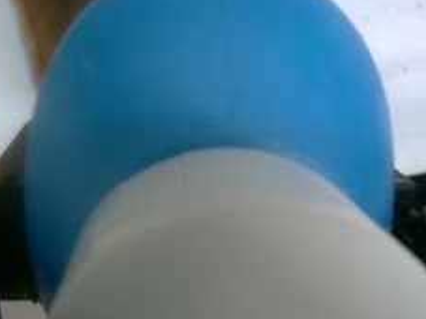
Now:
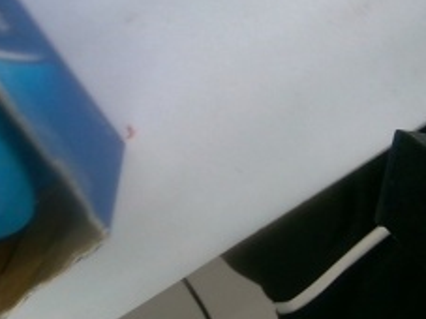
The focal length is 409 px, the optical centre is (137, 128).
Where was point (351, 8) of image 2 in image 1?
[379, 72]
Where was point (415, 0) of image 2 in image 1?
[424, 87]
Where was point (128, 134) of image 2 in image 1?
hidden
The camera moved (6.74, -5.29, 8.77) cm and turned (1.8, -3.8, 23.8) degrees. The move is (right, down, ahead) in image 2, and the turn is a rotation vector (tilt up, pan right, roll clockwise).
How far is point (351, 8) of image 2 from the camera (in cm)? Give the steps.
In image 1: (379, 72)
Lens distortion: small
Without the rotation = (379, 72) rotated by (-1.8, 3.8, -23.8) degrees = (372, -19)
Parallax in y = -19 - 8 = -27 px
Pixels from centre = -19 - 128 = -147 px
Depth = (focal length · move down - pixels from centre · move ahead) / parallax = (409 · (-5.29) - (-147) · 8.77) / (-27) = (-2163.61 - (-1289.19)) / (-27) = -874.42 / (-27) = 32.4 cm
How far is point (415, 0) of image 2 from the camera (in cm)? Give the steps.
In image 1: (424, 87)
Lens distortion: small
Without the rotation = (424, 87) rotated by (-1.8, 3.8, -23.8) degrees = (423, -25)
Parallax in y = -25 - 0 = -25 px
Pixels from centre = -25 - 128 = -153 px
Depth = (focal length · move down - pixels from centre · move ahead) / parallax = (409 · (-5.29) - (-153) · 8.77) / (-25) = (-2163.61 - (-1341.81)) / (-25) = -821.8 / (-25) = 32.9 cm
